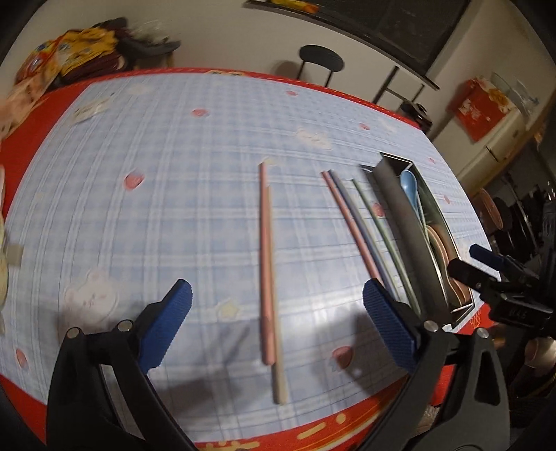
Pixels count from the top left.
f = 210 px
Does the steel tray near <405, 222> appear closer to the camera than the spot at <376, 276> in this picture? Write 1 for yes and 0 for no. 0
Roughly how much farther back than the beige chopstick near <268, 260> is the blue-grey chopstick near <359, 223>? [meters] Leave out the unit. 0.061
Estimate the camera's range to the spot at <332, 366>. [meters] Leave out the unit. 0.164
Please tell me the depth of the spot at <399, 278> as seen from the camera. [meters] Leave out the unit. 0.239
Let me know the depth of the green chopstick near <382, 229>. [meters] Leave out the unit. 0.267
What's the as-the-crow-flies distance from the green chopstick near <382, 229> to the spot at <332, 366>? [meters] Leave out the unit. 0.187
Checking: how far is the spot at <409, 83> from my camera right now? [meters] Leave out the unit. 1.141
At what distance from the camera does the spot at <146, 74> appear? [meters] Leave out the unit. 0.329
